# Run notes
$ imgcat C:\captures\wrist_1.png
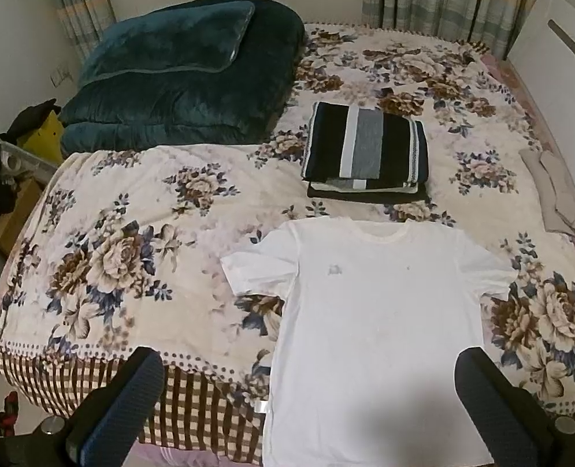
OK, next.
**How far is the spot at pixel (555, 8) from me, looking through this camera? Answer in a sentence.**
The range from the camera to the spot at pixel (555, 8) is 1023 millimeters.

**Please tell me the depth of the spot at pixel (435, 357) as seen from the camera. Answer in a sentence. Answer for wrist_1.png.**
Relative to the camera, the spot at pixel (435, 357) sits at a depth of 703 millimeters.

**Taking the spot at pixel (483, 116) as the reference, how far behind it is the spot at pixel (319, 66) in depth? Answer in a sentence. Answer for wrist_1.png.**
Measured from the camera, the spot at pixel (319, 66) sits behind the spot at pixel (483, 116) by 212 millimeters.

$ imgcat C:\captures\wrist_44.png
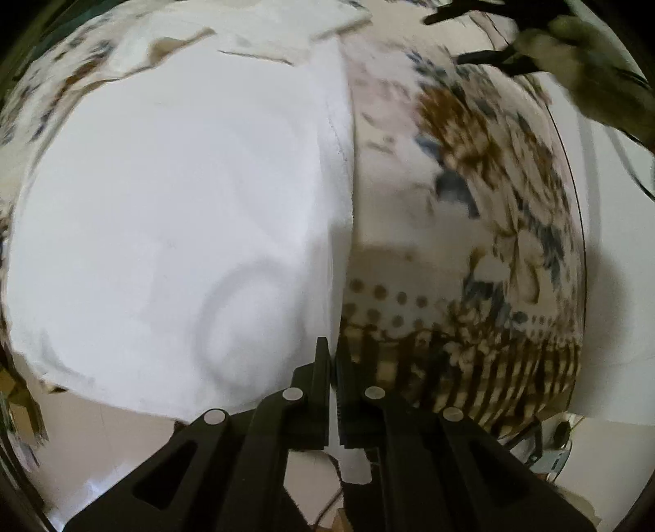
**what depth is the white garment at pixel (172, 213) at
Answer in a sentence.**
The camera sees the white garment at pixel (172, 213) at a depth of 162 millimeters.

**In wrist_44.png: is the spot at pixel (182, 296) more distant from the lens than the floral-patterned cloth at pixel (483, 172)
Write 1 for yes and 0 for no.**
0

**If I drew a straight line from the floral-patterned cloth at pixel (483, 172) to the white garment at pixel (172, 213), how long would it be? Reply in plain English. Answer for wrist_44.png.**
Straight-line distance, the floral-patterned cloth at pixel (483, 172) to the white garment at pixel (172, 213): 329 millimeters.

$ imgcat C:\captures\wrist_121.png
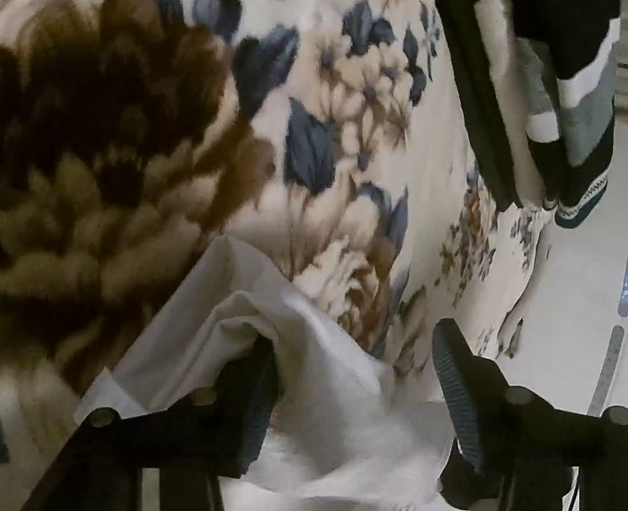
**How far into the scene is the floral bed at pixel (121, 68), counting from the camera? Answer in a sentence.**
The estimated depth of the floral bed at pixel (121, 68) from the camera is 106 millimeters.

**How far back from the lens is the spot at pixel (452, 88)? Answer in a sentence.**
The range from the camera to the spot at pixel (452, 88) is 301 millimeters.

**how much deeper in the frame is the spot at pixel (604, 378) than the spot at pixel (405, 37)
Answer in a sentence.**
With the spot at pixel (405, 37) set to zero depth, the spot at pixel (604, 378) sits at 531 millimeters.

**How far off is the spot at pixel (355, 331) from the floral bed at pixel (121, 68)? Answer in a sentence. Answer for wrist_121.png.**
The direct distance between the floral bed at pixel (121, 68) and the spot at pixel (355, 331) works out to 243 millimeters.

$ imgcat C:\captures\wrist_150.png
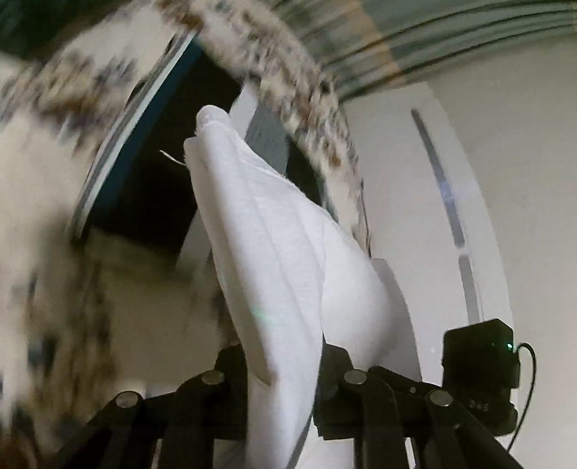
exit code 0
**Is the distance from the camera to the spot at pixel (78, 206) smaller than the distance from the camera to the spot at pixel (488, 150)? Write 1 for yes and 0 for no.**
1

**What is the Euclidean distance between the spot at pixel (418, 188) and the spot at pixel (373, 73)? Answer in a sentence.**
From the spot at pixel (418, 188) to the spot at pixel (373, 73) it is 745 millimeters.

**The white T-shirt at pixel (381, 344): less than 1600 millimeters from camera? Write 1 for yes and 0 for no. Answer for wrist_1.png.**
1

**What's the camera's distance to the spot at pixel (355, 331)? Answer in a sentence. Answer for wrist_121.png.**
The spot at pixel (355, 331) is at a depth of 283 millimeters.

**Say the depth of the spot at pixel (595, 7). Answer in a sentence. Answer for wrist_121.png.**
The distance from the camera to the spot at pixel (595, 7) comes out to 202 millimeters.

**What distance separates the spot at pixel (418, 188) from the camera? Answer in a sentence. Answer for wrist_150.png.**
From where the picture was taken, the spot at pixel (418, 188) is about 1079 millimeters away.

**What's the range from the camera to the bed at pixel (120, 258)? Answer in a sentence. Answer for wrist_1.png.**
The estimated depth of the bed at pixel (120, 258) from the camera is 906 millimeters.

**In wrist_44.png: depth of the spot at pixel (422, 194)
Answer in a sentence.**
The camera is separated from the spot at pixel (422, 194) by 218 millimeters.

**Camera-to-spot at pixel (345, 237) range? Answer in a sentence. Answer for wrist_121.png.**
The distance from the camera to the spot at pixel (345, 237) is 241 millimeters.

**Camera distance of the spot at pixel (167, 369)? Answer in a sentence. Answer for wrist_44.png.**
The spot at pixel (167, 369) appears at a camera distance of 158 millimeters.

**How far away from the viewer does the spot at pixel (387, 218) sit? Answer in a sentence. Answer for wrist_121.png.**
The distance from the camera to the spot at pixel (387, 218) is 276 millimeters.

